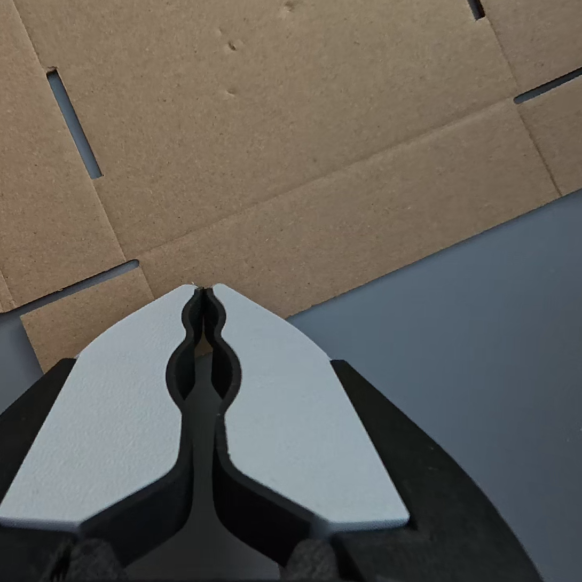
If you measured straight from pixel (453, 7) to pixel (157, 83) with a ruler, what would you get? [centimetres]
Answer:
11.0cm.
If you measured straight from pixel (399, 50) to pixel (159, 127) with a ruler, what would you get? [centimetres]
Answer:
9.0cm.
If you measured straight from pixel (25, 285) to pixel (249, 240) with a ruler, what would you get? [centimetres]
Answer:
7.8cm.
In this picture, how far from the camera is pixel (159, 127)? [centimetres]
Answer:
14.6cm.
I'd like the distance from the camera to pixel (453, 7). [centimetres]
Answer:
17.7cm.
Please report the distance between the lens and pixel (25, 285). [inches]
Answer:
5.1in.
